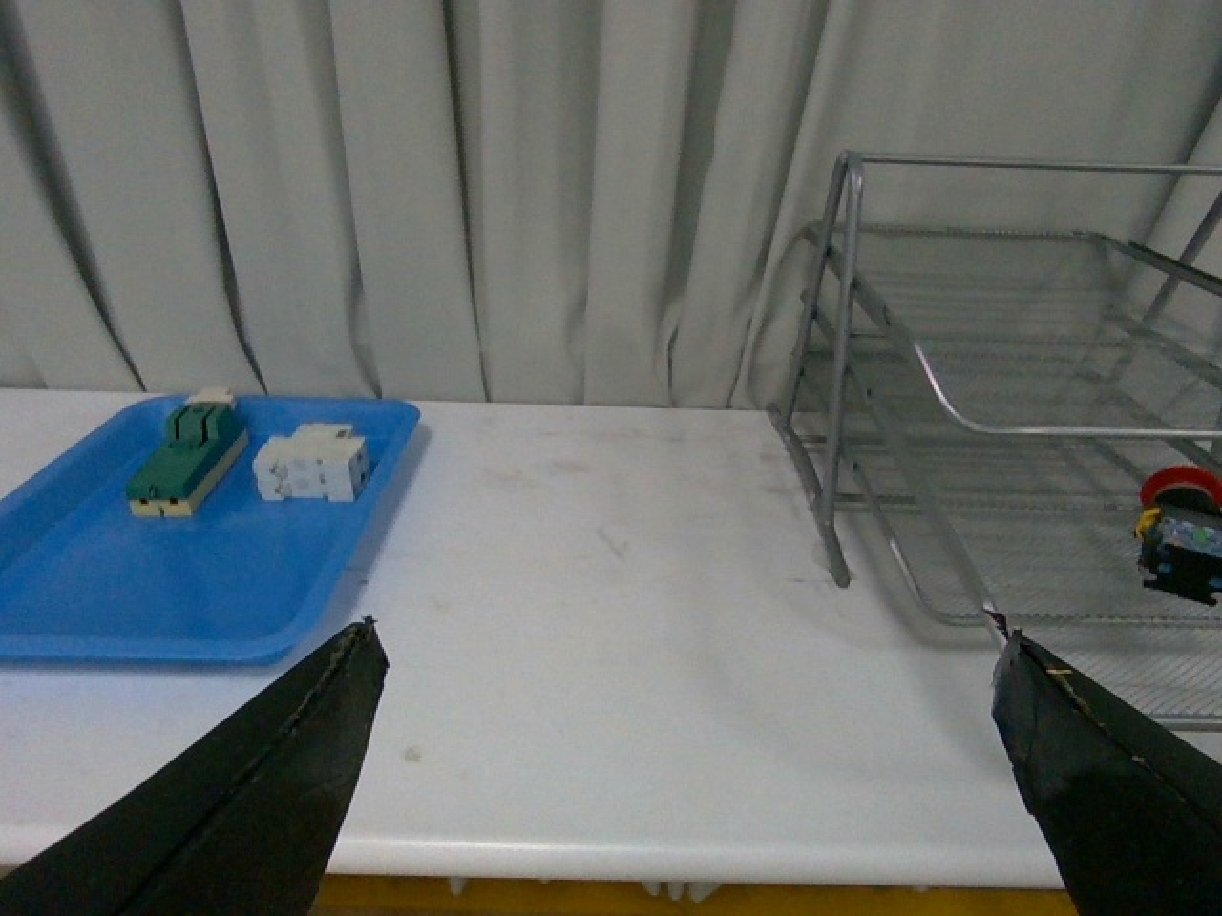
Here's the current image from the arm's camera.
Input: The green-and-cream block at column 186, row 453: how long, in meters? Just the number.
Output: 0.118
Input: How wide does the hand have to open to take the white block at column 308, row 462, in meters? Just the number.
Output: 0.081
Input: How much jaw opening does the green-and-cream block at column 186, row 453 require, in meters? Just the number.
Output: 0.052
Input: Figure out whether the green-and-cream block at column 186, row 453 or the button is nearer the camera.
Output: button
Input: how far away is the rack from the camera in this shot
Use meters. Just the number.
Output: 0.514
